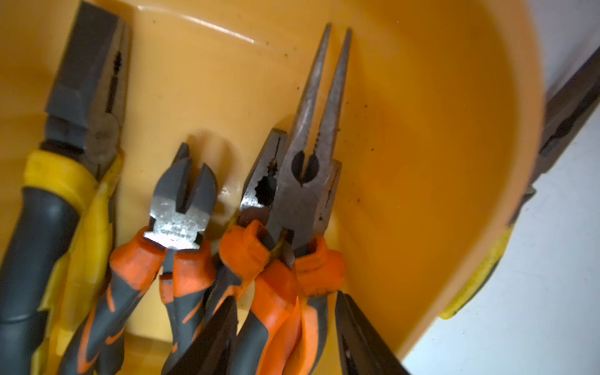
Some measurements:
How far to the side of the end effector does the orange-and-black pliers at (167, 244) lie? left 0.060 metres
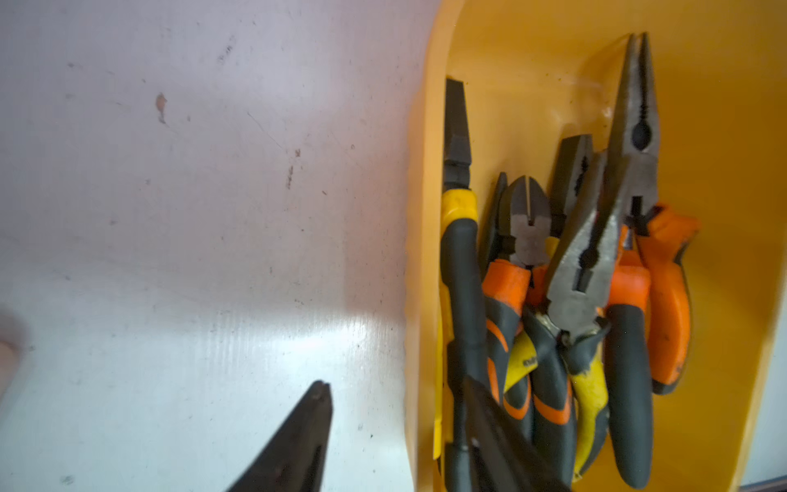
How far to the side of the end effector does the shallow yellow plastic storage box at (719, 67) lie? right 0.144 metres
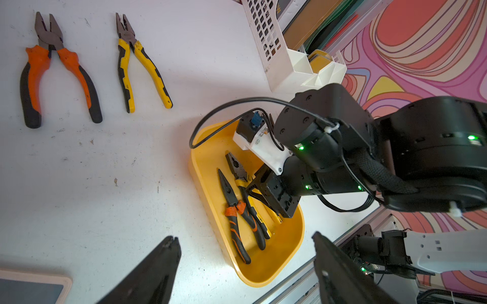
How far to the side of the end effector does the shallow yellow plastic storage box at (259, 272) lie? right 0.025 metres
